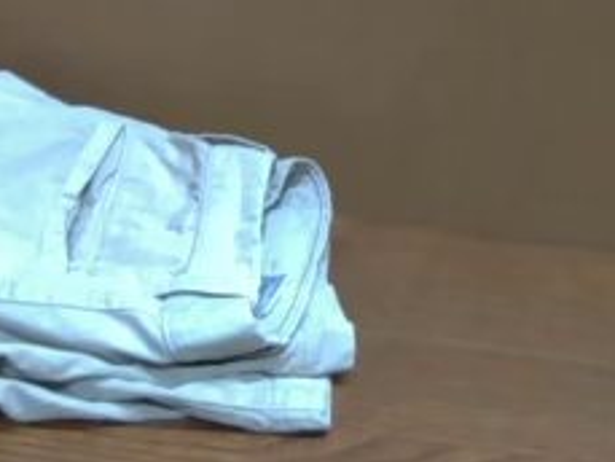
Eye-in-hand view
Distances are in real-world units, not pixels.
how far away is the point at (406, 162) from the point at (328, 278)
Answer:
11.4 centimeters
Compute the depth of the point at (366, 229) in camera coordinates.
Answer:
60.5 centimeters
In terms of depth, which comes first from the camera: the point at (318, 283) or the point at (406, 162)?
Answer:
the point at (318, 283)
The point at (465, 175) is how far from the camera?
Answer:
59.9 centimeters
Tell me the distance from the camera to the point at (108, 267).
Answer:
46.7 centimeters
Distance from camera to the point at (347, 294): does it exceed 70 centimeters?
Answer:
no
